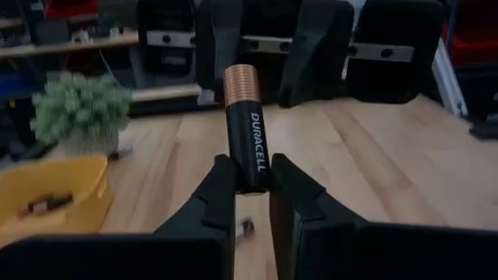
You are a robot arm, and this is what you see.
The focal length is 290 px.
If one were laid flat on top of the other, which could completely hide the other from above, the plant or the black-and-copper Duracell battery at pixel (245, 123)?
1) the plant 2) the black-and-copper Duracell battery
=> 1)
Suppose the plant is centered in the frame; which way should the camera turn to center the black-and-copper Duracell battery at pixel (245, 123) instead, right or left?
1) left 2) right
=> 2)
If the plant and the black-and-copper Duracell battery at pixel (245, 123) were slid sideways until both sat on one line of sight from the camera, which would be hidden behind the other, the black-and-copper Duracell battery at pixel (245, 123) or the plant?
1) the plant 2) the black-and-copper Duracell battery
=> 1)
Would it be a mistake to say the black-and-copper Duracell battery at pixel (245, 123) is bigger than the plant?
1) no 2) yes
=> 2)
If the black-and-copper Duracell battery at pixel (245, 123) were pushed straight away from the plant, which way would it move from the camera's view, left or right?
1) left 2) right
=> 2)
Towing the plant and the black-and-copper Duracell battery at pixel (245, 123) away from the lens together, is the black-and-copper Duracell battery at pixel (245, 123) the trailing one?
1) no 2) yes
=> 2)
